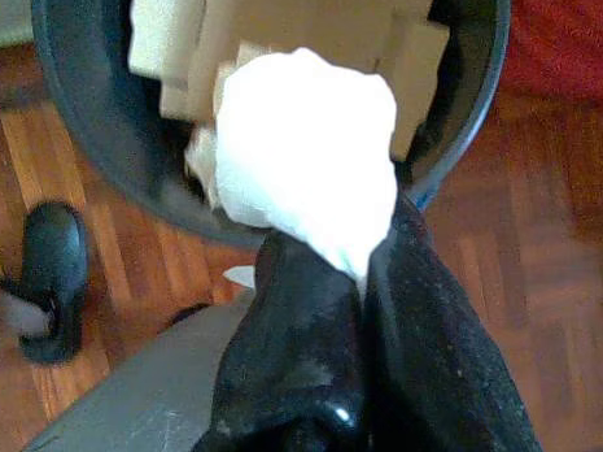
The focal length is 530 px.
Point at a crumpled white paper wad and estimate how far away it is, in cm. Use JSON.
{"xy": [302, 156], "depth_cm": 6.7}
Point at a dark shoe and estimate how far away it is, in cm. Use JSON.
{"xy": [55, 260], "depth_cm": 62.2}
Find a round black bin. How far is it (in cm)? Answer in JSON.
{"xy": [87, 116], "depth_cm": 35.0}
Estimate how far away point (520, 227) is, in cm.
67.0
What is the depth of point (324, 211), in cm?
6.6
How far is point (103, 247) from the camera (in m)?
0.651
